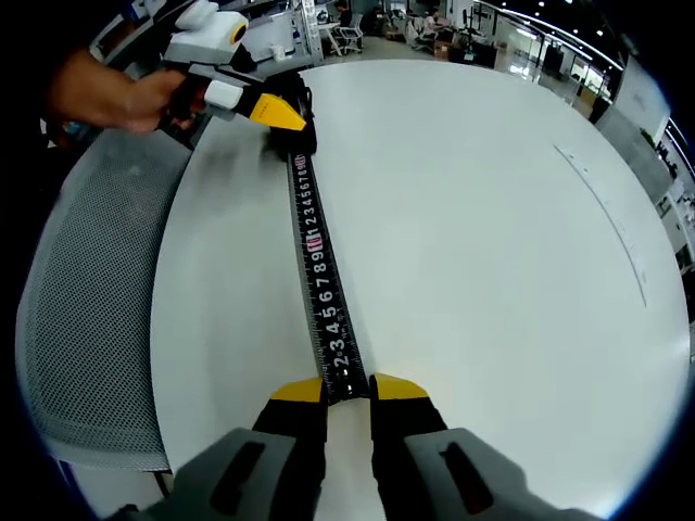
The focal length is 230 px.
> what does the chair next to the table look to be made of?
It looks like woven mesh fabric.
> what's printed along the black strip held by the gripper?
It has white numbers and tick marks, with some numbers highlighted in pinkish red.
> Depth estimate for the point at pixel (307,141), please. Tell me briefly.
Looks like 0.201 m.
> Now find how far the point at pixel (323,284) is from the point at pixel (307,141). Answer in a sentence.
That's roughly 0.154 m.
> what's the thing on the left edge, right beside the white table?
It's a grey chair with a mesh surface.
